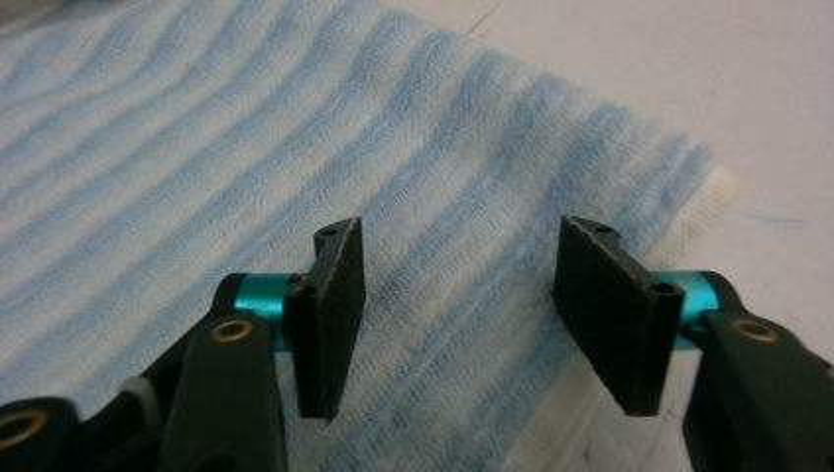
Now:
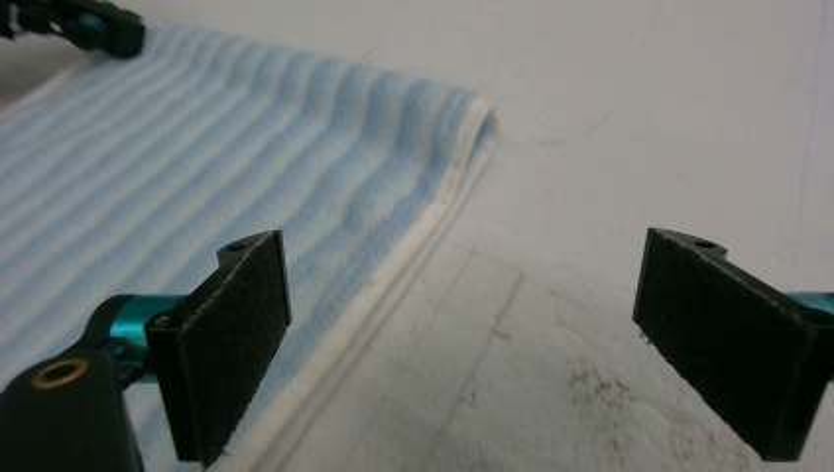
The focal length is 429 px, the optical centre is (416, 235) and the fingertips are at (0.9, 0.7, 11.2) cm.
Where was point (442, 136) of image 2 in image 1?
[643, 214]
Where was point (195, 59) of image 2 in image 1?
[223, 3]
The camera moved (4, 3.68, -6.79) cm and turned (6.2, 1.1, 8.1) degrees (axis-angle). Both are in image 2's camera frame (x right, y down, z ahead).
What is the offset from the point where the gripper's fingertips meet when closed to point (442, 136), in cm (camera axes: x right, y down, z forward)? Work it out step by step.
In image 1: (643, 214)
Lens distortion: small
Without the rotation = (643, 214) rotated by (-6.2, -1.1, -8.1) degrees = (630, 229)
Shift in x = 630 - 442 = 188 px
Pixels from centre = 630 - 416 = 214 px
Depth = (focal length * move right - pixels from centre * move ahead) / shift = (429 * 4 - 214 * (-6.79)) / 188 = (1716 - (-1453.06)) / 188 = 3169.06 / 188 = 16.9 cm
Right of the camera = (x - centre x) * depth / focal length = (442 - 416) * 16.9 / 429 = 1.0 cm
Down from the camera = (y - centre y) * depth / focal length = (136 - 235) * 16.9 / 429 = -3.9 cm
Offset = (right, down, depth) - fingertips = (1.0, -3.9, 16.9) - (0.9, 0.7, 11.2) = (0.1, -4.6, 5.7) cm
Would closing now pinch that exact spot? no
